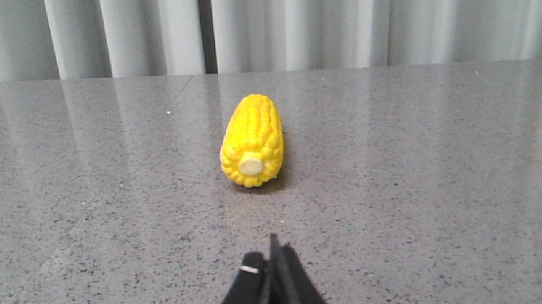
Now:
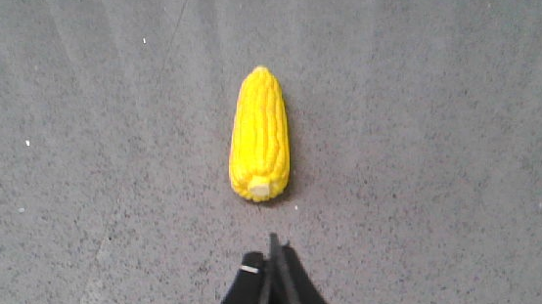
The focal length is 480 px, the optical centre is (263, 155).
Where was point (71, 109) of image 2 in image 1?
[68, 138]
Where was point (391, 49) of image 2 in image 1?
[385, 97]
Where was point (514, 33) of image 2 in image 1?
[503, 86]
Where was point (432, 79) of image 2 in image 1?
[428, 113]
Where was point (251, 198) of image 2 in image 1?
[243, 182]
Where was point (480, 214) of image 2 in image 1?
[491, 194]
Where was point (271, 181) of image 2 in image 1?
[263, 158]
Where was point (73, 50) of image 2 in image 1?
[79, 106]
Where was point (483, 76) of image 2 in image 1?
[478, 110]
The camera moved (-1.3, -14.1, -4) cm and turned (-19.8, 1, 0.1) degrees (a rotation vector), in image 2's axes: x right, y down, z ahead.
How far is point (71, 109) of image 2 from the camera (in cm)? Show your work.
Match in image 1: (68, 138)
Lens distortion: small
Corrected for the turn = (68, 138) rotated by (19.8, -1, -0.1) degrees = (42, -38)
Shift in y = -38 - 109 = -147 px
Pixels from centre = -38 - 155 = -193 px
Depth = (focal length * move down - pixels from centre * move ahead) / shift = (480 * (-14.1) - (-193) * (-4)) / (-147) = (-6768 - 772) / (-147) = -7540 / (-147) = 51.3 cm
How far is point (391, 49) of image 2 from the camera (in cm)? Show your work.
Match in image 1: (385, 97)
Lens distortion: small
Corrected for the turn = (385, 97) rotated by (19.8, -1, -0.1) degrees = (389, -86)
Shift in y = -86 - 49 = -135 px
Pixels from centre = -86 - 155 = -241 px
Depth = (focal length * move down - pixels from centre * move ahead) / shift = (480 * (-14.1) - (-241) * (-4)) / (-135) = (-6768 - 964) / (-135) = -7732 / (-135) = 57.3 cm
